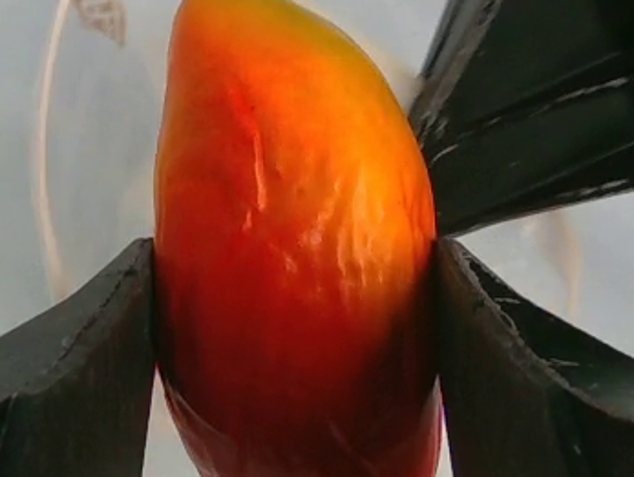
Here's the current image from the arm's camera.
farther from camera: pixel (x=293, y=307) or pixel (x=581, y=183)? pixel (x=581, y=183)
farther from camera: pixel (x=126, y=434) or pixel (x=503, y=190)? pixel (x=503, y=190)
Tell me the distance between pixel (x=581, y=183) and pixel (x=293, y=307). 7.1 centimeters
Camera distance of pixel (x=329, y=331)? 12.2 centimeters
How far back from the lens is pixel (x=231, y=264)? 12.1 centimeters
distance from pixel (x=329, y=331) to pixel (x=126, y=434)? 3.6 centimeters
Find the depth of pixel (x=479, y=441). 10.7 centimeters
